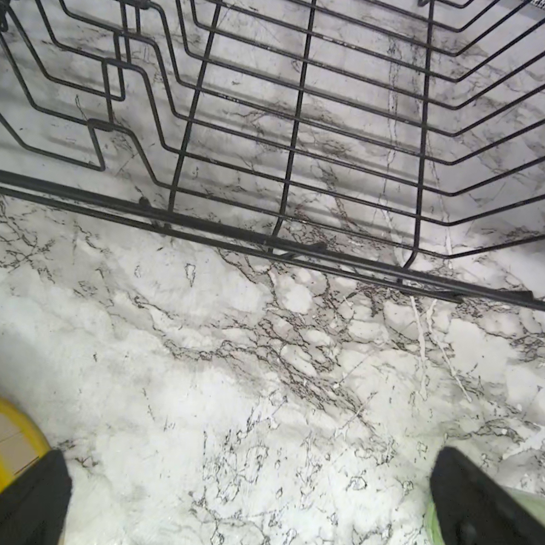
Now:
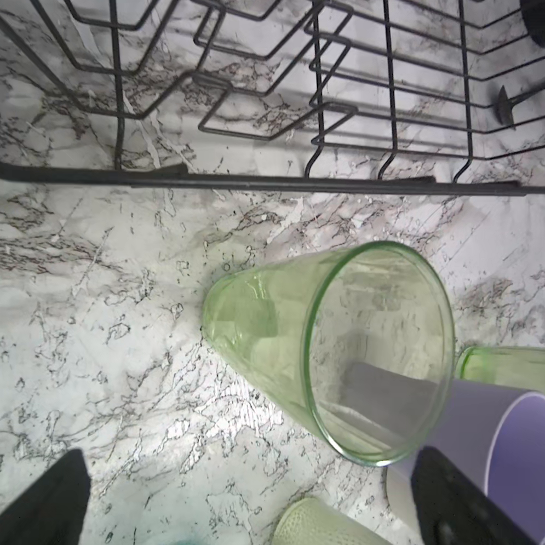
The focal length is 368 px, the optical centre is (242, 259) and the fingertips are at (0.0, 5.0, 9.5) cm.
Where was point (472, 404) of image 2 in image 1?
out of view
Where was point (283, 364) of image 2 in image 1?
out of view
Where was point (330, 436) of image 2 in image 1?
out of view
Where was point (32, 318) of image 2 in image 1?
[303, 442]
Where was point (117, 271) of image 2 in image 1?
[370, 430]
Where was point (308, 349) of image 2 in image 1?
out of view
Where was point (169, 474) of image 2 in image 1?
out of view
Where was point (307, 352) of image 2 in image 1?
out of view
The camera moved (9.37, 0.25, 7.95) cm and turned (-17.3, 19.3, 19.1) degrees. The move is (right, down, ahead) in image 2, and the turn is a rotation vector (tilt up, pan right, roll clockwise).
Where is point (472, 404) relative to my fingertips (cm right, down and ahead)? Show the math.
In image 1: out of view, so can't triangulate
Depth ~ 22.1 cm
Right of the camera ~ 13.8 cm
Down from the camera ~ 8.1 cm
Offset = (right, down, depth) - fingertips = (13.8, 8.1, 22.1) - (0.0, 5.0, 9.5) = (13.8, 3.1, 12.6) cm
If I closed now, would that point be between the fingertips? no
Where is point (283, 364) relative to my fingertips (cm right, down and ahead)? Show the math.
In image 1: out of view, so can't triangulate
Depth ~ 14.0 cm
Right of the camera ~ 1.5 cm
Down from the camera ~ 3.7 cm
Offset = (right, down, depth) - fingertips = (1.5, 3.7, 14.0) - (0.0, 5.0, 9.5) = (1.5, -1.3, 4.5) cm
If I closed now, would that point be between the fingertips? no
